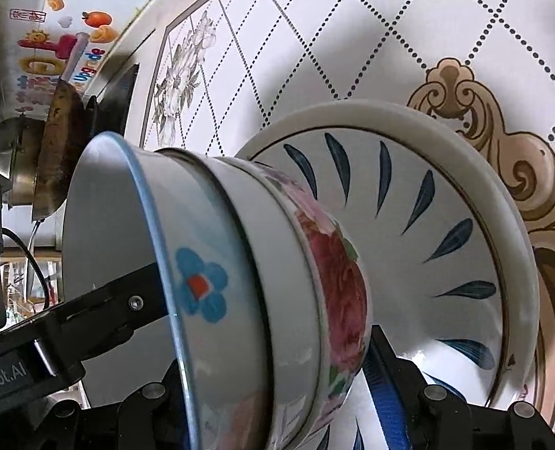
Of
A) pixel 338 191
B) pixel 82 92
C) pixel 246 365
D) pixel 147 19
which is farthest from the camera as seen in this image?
pixel 82 92

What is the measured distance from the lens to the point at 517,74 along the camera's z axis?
10.3 cm

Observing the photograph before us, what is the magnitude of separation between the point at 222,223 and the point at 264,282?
1.6 centimetres

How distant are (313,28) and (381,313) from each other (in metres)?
0.194

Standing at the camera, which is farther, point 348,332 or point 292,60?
point 292,60

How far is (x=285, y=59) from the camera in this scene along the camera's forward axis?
0.699ft

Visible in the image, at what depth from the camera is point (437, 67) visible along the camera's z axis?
0.436 feet

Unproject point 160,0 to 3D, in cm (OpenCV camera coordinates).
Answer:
(-18.7, -35.8, 38.1)

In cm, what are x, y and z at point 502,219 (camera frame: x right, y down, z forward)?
(7.1, -0.3, 8.2)

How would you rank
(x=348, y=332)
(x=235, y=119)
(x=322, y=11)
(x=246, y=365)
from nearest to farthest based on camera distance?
1. (x=246, y=365)
2. (x=348, y=332)
3. (x=322, y=11)
4. (x=235, y=119)

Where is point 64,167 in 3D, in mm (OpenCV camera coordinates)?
(-378, -109, 462)

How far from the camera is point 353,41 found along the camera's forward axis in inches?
6.73

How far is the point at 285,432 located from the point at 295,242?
52 mm

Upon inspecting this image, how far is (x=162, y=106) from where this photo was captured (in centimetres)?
37.6

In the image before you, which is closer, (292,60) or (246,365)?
(246,365)

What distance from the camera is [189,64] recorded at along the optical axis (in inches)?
13.11

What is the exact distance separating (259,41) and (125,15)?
1.272 ft

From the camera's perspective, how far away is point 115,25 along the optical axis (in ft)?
1.497

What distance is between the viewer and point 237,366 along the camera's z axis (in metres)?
0.061

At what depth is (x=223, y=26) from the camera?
0.288 meters

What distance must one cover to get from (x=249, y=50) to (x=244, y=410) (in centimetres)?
27.1

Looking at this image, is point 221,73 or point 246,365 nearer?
point 246,365

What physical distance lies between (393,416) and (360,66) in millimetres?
177
